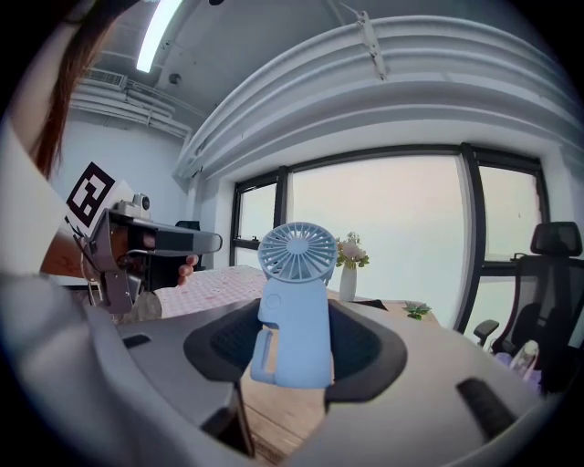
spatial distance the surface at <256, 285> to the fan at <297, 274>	0.77 m
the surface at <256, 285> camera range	0.78 m
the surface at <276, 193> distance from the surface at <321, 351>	1.49 m
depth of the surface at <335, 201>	1.19 m
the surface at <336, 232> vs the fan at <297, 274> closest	the fan at <297, 274>
